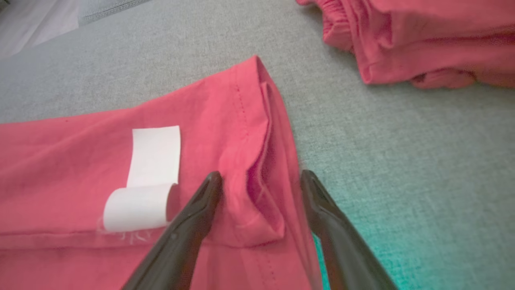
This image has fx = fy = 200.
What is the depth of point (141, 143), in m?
0.12
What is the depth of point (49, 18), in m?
1.29
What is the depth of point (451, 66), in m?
0.09
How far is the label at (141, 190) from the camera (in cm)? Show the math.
Physical span ~ 5.9 cm
Edge pixels: (132, 230), (158, 127)
Apparent span = sqrt((158 - 132)**2 + (230 - 127)**2) = 106 px
Depth = focal length * physical span / apparent span = 200 * 5.9 / 106 = 11.1 cm
